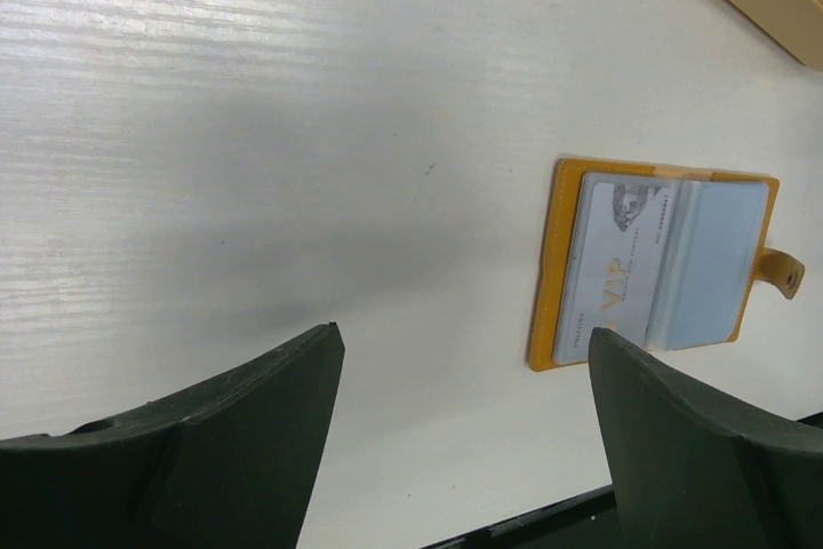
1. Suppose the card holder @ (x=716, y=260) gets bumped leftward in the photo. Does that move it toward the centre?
Yes.
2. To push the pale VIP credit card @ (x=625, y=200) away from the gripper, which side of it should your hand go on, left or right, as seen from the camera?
Left.
